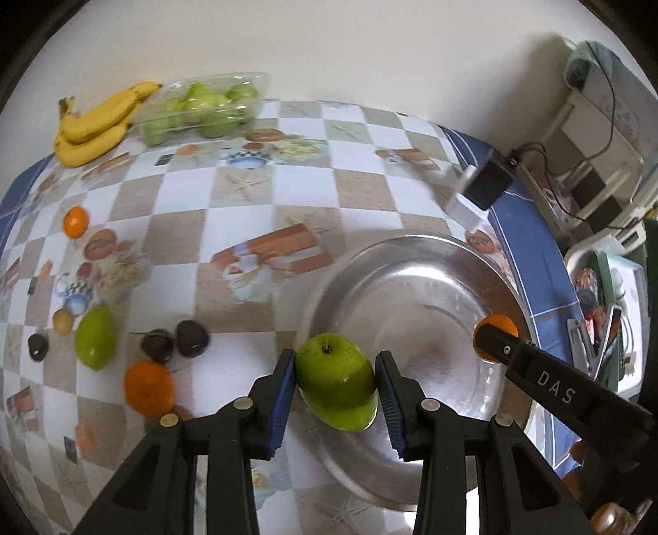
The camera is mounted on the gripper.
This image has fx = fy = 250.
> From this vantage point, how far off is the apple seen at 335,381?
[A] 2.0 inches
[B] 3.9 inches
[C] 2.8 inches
B
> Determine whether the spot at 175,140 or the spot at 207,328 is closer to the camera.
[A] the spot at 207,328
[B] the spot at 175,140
A
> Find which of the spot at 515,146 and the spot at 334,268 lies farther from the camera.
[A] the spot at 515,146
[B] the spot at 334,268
A
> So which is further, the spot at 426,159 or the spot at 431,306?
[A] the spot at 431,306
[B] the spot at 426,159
B
